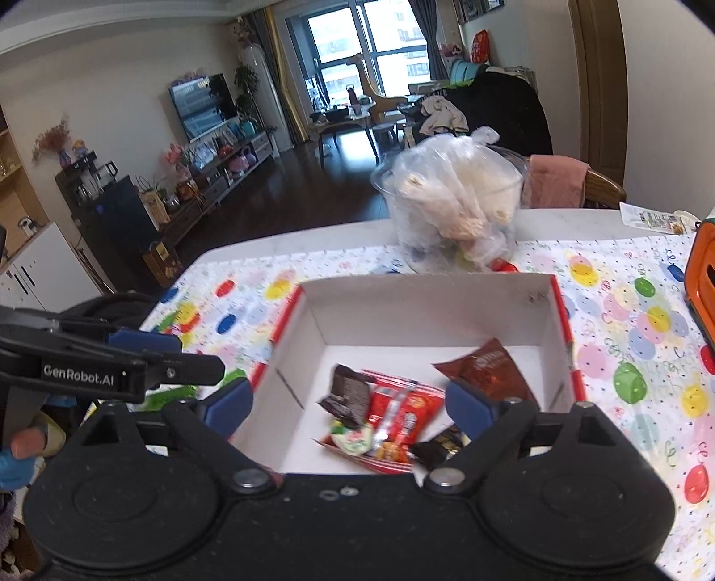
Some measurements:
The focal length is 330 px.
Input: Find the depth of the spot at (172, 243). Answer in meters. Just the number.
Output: 2.44
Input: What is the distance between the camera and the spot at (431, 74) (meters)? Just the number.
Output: 3.68
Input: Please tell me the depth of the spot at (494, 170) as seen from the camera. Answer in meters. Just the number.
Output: 0.38
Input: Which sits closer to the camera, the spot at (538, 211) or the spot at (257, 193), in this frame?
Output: spot at (538, 211)
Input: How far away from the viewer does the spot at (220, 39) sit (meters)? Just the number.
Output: 3.20
